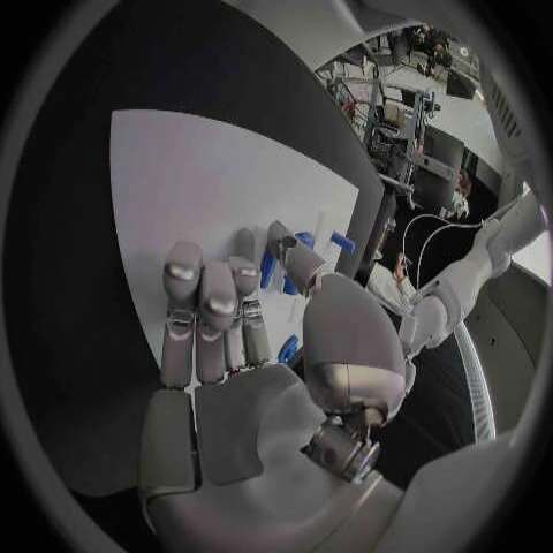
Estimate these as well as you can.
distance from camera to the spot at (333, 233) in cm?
24.6 cm
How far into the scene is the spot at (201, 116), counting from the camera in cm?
6.8 cm
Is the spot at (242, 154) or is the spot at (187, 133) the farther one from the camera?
the spot at (242, 154)
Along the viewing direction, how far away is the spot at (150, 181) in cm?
6.4 cm
